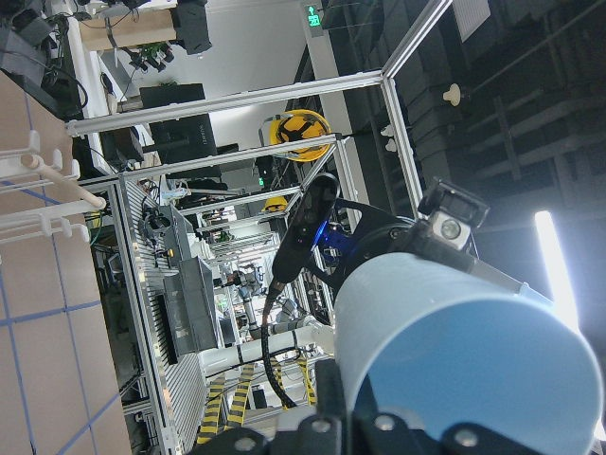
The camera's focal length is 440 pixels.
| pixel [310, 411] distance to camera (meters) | 0.127 |
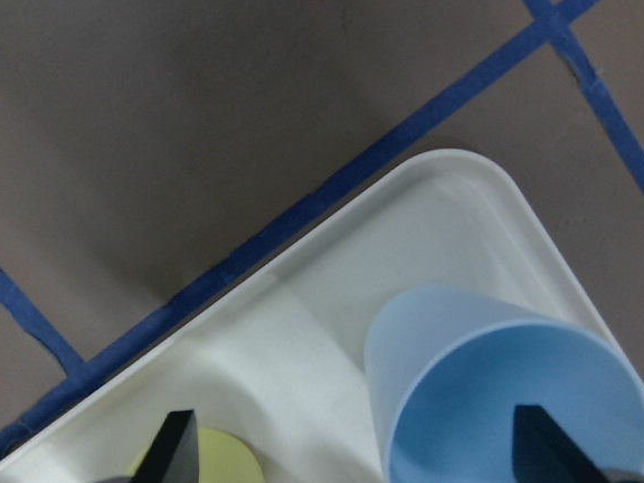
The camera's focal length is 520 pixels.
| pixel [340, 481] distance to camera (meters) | 0.228 |
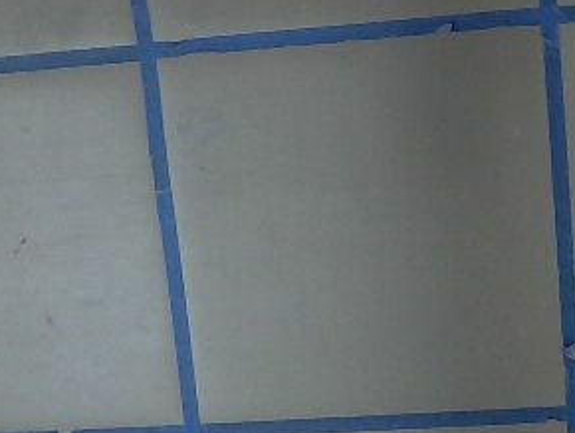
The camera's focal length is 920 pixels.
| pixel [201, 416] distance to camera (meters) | 0.602 |
